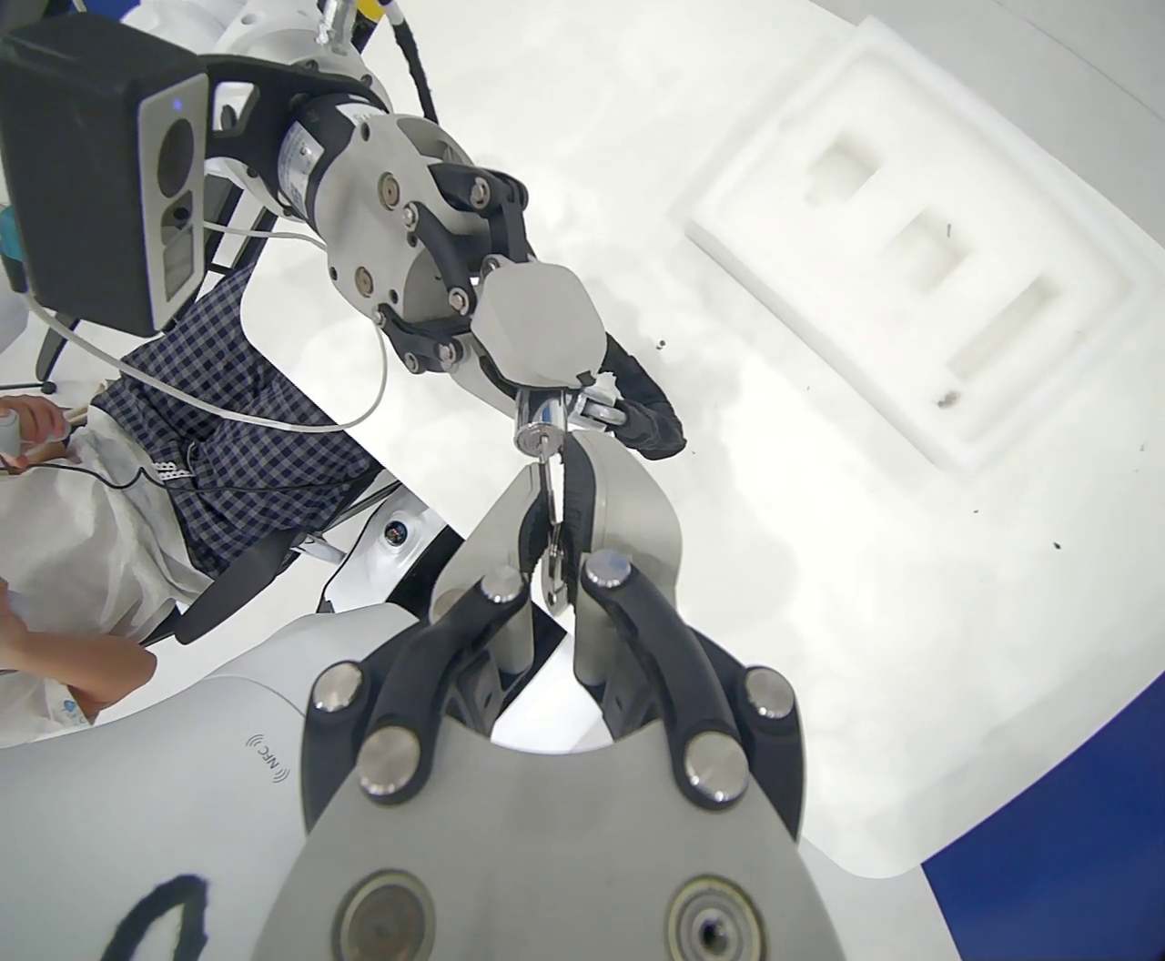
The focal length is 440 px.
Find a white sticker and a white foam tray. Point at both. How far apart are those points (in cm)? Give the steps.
White sticker: pixel (301, 151), depth ≈ 16.3 cm
White foam tray: pixel (952, 271), depth ≈ 31.5 cm
Difference across the image ≈ 40.2 cm
Depth difference = 31.5 - 16.3 = 15.2 cm
Distance = √(difference across the image² + depth difference²) = √(40.2² + 15.2²) = 43.0 cm
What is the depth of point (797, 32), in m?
0.34
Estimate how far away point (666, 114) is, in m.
0.38
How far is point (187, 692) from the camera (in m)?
0.32
